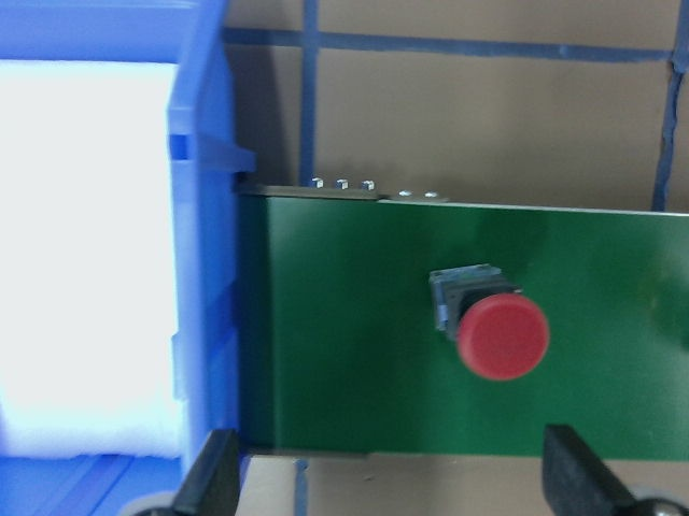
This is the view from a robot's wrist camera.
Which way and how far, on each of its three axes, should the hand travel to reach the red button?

58 millimetres to the right, 16 millimetres up and 69 millimetres forward

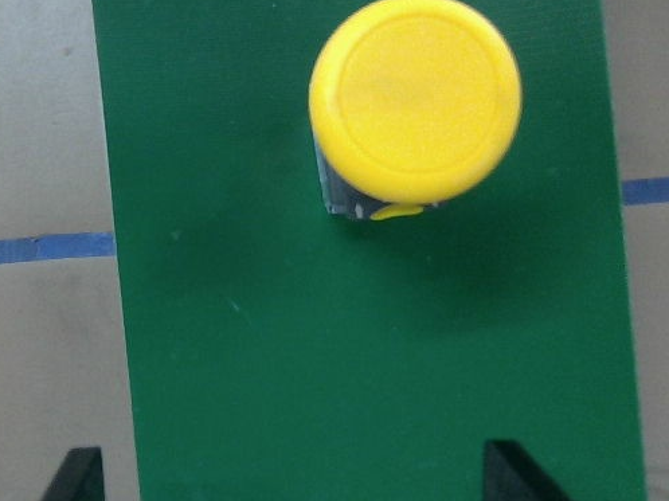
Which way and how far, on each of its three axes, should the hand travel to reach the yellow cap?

24 millimetres to the right, 91 millimetres up and 20 millimetres back

